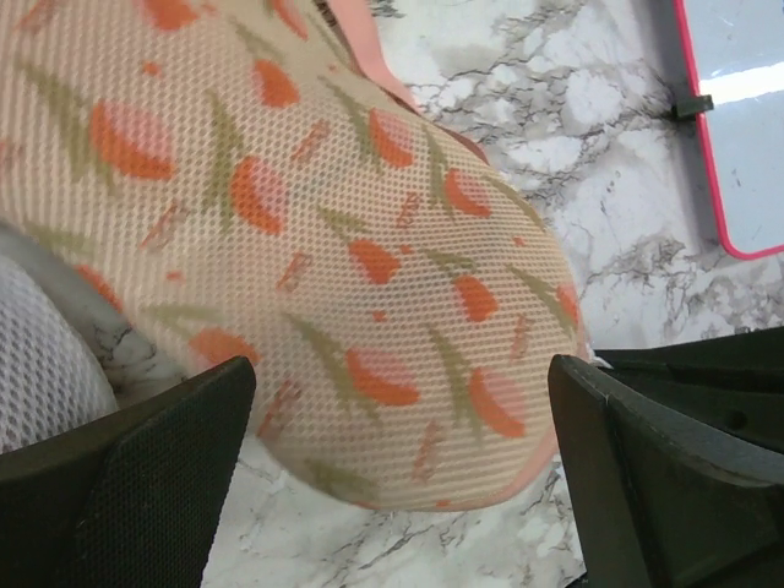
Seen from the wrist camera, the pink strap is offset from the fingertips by 2 centimetres to the left.
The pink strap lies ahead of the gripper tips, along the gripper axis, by 21 centimetres.
